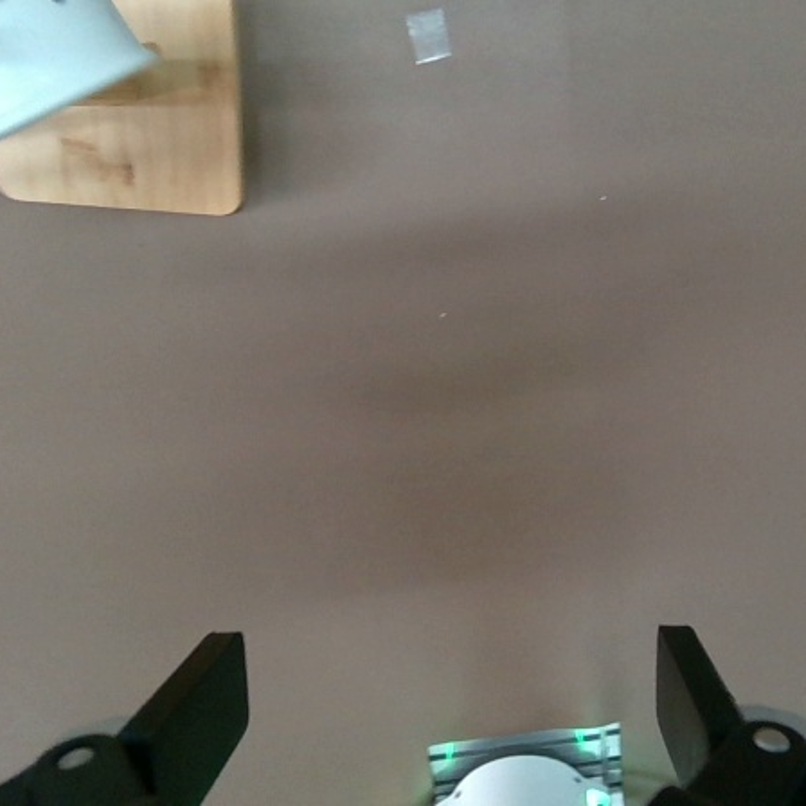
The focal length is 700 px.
Operator: Say the move that gets the fingers lined up with the white cup near <24, 36>.
A) 137 mm to the right, 164 mm up
B) 137 mm to the left, 164 mm down
C) 137 mm to the left, 164 mm up
D) 137 mm to the right, 164 mm down
Robot: C)
Operator: How much farther forward along the gripper's axis is the white cup near <24, 36> than the fingertips?
A) 135 mm
B) 64 mm
Robot: B)
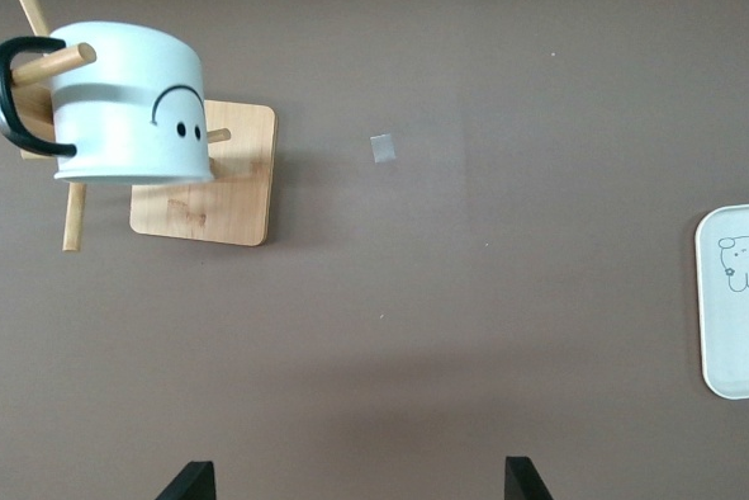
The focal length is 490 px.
Operator: Say the move that gets the fingers lined up with the cup near <129, 121>.
A) 150 mm to the left, 149 mm up
B) 150 mm to the right, 149 mm up
C) 150 mm to the left, 149 mm down
D) 150 mm to the right, 149 mm down
Robot: A)
Operator: How much farther forward along the gripper's axis is the black loop handle near <12, 50> than the fingertips?
A) 107 mm
B) 155 mm
C) 223 mm
D) 322 mm
Robot: A)
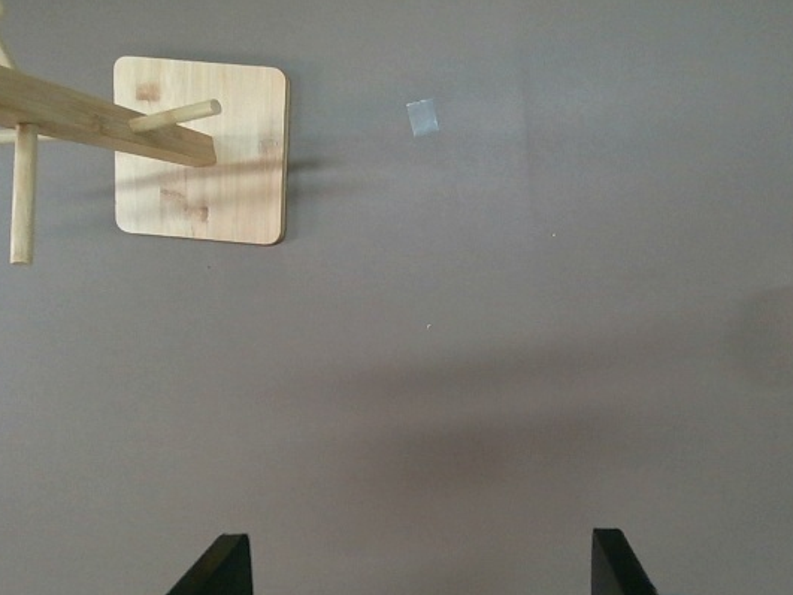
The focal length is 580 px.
Operator: Say the move that gets the fingers lined up with the wooden peg near <27, 132>.
A) 236 mm to the right, 158 mm down
B) 236 mm to the left, 158 mm up
C) 236 mm to the left, 158 mm down
D) 236 mm to the right, 158 mm up
Robot: B)
Operator: How much farther forward along the gripper's axis is the wooden peg near <27, 132> than the fingertips?
A) 176 mm
B) 49 mm
C) 93 mm
D) 26 mm
Robot: A)
